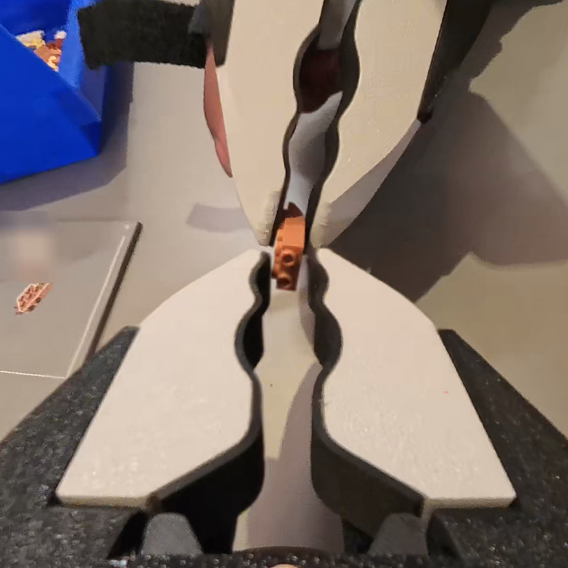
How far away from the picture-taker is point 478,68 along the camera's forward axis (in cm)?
26.0

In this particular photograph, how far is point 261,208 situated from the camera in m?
0.141

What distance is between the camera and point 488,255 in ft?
0.647

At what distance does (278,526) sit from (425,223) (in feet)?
0.481

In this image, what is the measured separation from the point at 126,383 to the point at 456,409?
0.058m

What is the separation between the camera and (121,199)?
0.887ft

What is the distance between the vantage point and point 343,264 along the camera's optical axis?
0.382 feet

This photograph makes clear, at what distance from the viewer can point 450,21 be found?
0.139m

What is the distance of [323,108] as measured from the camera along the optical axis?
271 millimetres

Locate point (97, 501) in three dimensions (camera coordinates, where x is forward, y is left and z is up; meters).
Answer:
(0.062, 0.026, -0.030)

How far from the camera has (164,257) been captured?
24.0 centimetres

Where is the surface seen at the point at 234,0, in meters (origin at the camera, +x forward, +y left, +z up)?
(0.134, 0.015, 0.084)

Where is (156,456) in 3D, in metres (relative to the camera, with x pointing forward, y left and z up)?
(0.068, 0.019, -0.026)

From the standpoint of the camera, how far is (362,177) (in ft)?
0.461
